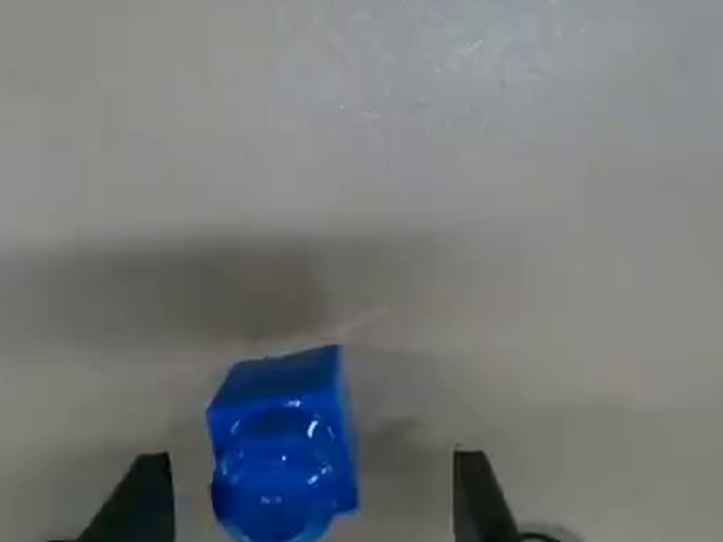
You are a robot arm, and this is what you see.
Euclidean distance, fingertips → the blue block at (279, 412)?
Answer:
0.020 metres away.
